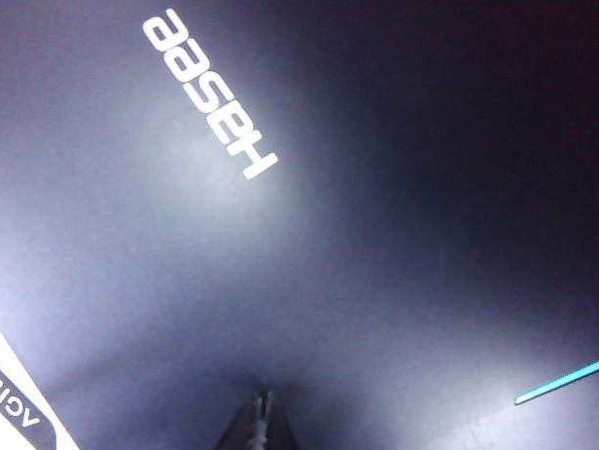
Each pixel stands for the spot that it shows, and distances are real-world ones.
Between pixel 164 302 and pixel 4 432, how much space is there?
0.749 feet

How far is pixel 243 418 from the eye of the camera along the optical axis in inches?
3.37

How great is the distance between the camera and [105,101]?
0.246 m

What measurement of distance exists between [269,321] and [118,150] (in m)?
0.124

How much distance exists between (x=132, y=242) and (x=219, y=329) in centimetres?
6.6

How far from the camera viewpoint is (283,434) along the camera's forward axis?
8.2 cm

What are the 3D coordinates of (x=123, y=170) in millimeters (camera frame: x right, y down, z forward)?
(-95, -29, 242)

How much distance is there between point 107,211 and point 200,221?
0.050 m

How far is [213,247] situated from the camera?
0.237 meters

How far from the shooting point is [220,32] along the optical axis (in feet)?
0.809

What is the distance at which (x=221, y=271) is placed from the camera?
23.6cm

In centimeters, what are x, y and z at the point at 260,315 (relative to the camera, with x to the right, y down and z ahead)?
(-2.1, 4.8, 23.4)

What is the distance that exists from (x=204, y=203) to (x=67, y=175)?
0.249 ft

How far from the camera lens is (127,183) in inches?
9.49

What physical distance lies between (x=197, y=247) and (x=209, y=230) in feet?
0.037

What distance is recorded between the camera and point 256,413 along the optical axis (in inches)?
3.52

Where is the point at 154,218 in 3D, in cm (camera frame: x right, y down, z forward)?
(-7.8, -0.3, 23.9)

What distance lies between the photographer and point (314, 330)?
23.3 cm
